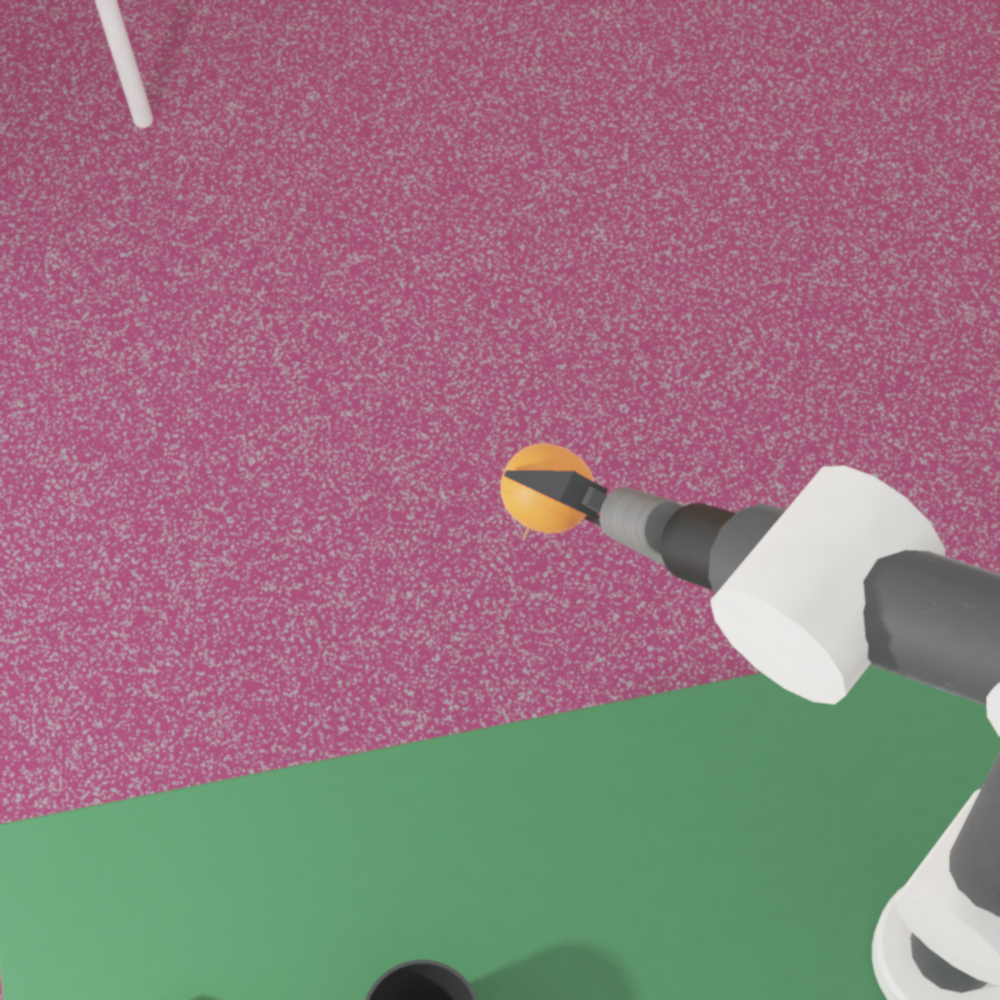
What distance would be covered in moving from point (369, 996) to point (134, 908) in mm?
239

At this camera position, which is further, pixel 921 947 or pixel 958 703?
pixel 958 703

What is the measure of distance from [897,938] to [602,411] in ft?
4.211

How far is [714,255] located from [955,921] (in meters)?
1.622

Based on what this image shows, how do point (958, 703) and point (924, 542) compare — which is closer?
point (924, 542)

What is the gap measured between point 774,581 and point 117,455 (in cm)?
177.6

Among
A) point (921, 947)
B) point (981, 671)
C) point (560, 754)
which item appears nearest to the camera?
point (981, 671)

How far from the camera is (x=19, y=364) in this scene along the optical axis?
9.341 ft

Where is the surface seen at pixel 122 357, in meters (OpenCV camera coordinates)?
(-0.528, -0.199, 2.845)

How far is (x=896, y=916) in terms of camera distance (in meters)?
1.593

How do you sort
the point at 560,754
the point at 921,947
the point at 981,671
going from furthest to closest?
the point at 560,754
the point at 921,947
the point at 981,671

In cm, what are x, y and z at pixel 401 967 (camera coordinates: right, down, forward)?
(-7.5, 35.5, 154.3)

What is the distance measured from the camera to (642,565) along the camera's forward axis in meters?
2.659

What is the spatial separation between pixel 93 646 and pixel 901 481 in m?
1.083

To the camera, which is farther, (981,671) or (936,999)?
(936,999)

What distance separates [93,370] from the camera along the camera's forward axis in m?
2.837

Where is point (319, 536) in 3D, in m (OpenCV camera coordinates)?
(-0.240, 0.048, 2.700)

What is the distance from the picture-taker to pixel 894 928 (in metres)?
1.588

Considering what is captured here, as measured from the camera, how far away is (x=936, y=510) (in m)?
2.677

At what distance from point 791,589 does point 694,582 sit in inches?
5.95

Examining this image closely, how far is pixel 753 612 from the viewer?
45.10 inches

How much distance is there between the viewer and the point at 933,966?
153.6 cm

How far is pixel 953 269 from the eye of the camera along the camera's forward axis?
2852 mm
